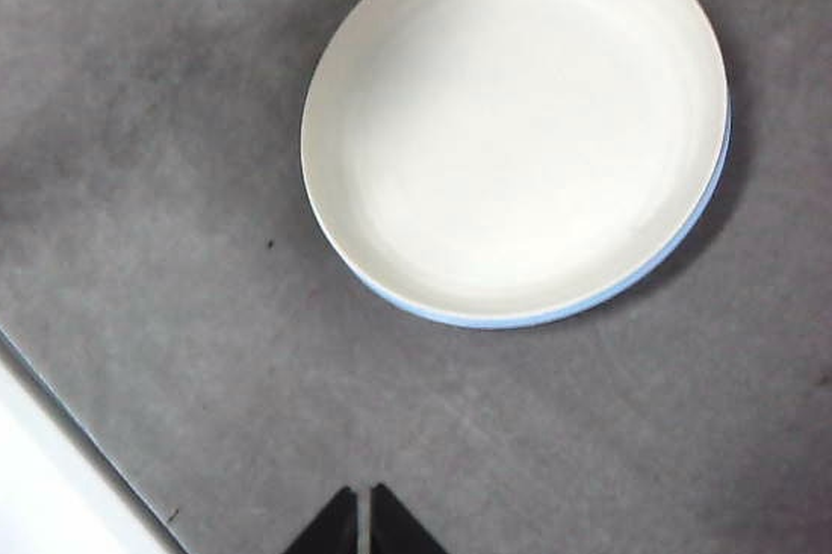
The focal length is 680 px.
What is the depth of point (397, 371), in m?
0.347
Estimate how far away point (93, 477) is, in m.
0.383
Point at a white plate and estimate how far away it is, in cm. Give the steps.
Pixel: (519, 133)
Edges: (301, 156), (726, 156)
Size in pixels = 726 - 301 = 425 px
Actual size ≈ 20.2 cm
Depth = focal length * actual size / size in pixels = 680 * 20.2 / 425 = 32.3 cm
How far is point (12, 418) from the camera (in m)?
0.411
